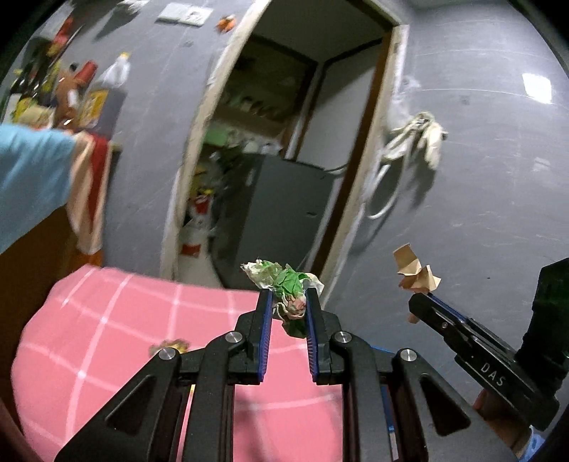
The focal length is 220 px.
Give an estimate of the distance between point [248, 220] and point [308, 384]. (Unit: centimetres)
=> ~95.0cm.
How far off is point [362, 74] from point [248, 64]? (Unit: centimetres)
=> ~107.8cm.
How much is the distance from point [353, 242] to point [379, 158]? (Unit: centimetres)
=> ~40.9cm.
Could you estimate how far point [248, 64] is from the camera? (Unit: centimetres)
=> ~153.8cm.
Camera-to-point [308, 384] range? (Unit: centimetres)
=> ~26.0cm.
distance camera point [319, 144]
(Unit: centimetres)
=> ~157.5cm.
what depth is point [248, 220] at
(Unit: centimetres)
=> ~113.0cm.
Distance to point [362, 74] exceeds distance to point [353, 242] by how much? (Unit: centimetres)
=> ~18.2cm.
